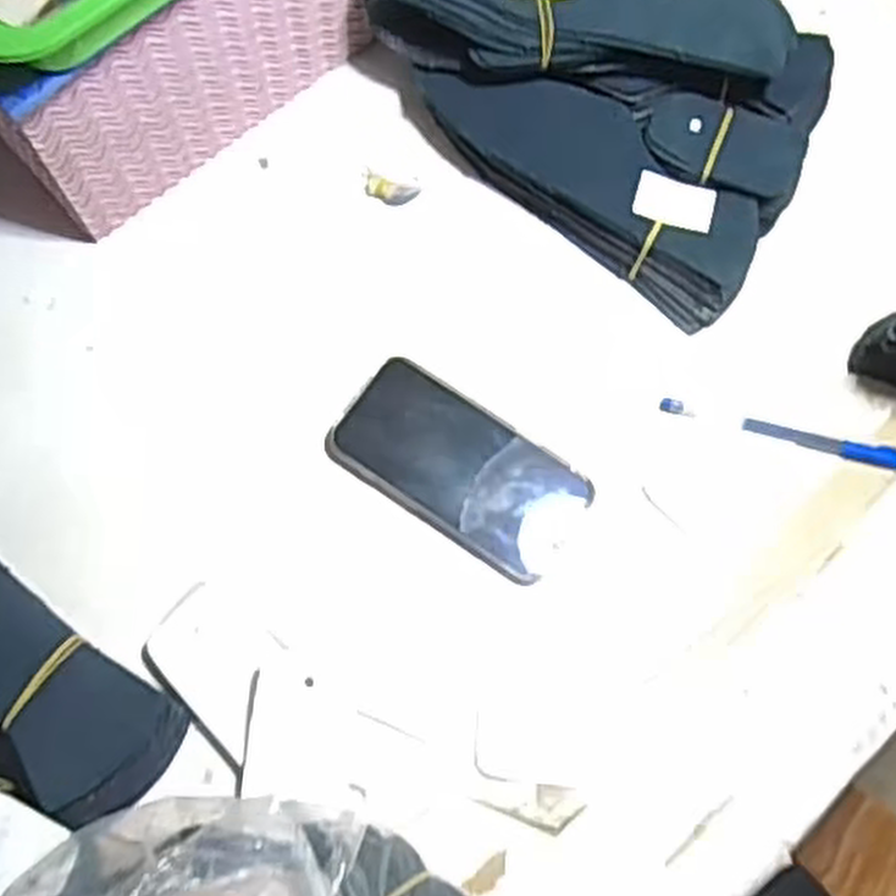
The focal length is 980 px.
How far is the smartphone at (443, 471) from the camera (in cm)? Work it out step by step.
Opposite edges: (354, 398), (567, 541)
Real size parallel to the image plane ≈ 15.0 cm
Size in pixels = √((567 - 354)² + (541 - 398)²) = 257 px
Depth = focal length × real size / size in pixels = 980 × 15.0 / 257 = 57.2 cm
